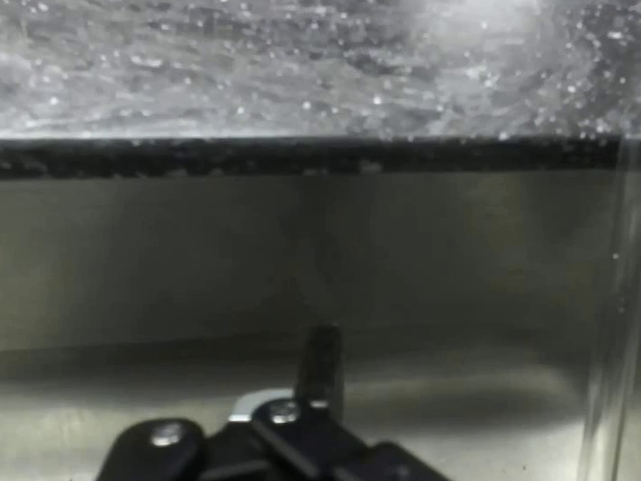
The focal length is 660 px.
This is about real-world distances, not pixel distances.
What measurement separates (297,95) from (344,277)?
0.199 feet

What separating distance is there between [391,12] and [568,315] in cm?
10.7

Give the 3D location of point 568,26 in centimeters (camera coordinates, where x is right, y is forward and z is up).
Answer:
(6.3, 16.3, 5.4)

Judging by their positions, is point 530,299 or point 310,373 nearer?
point 310,373

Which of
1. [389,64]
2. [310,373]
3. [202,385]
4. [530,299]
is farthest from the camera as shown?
[202,385]

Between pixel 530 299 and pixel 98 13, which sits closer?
pixel 98 13

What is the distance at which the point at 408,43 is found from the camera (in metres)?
0.16

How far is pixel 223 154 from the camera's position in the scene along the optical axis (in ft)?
0.46

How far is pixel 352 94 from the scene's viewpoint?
0.483 feet

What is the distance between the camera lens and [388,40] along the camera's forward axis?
15.7 cm

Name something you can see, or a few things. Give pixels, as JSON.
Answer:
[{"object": "clear straw", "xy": [620, 303]}]

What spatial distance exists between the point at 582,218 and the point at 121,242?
0.12m

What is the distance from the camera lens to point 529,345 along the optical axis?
0.22m

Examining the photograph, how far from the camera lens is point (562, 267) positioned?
18.2 centimetres

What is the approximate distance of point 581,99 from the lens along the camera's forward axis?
0.15 metres

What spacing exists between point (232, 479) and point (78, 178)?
0.07 metres

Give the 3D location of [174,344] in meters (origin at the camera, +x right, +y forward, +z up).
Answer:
(-0.047, 0.224, -0.034)

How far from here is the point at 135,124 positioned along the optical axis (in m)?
0.14
